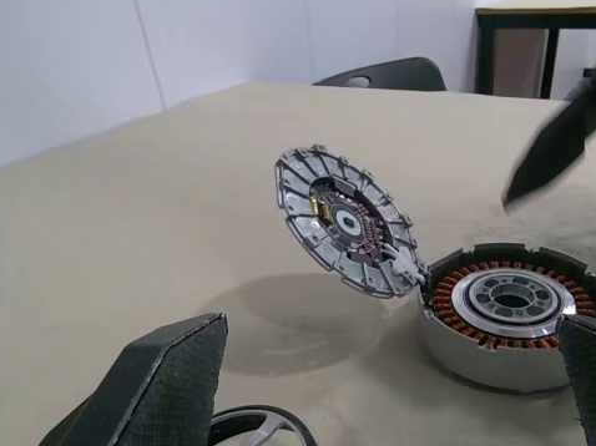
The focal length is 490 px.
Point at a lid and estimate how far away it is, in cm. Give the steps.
Position in the image: (350, 224)
Edges: (286, 151), (406, 292)
Span in pixels = sqrt((406 - 286)^2 + (292 - 151)^2) = 185 px
True span: about 8.5 cm
Depth = focal length * true span / span in pixels = 490 * 8.5 / 185 = 22.5 cm
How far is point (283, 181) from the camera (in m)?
0.214
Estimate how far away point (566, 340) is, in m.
0.098
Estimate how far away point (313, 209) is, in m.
0.222
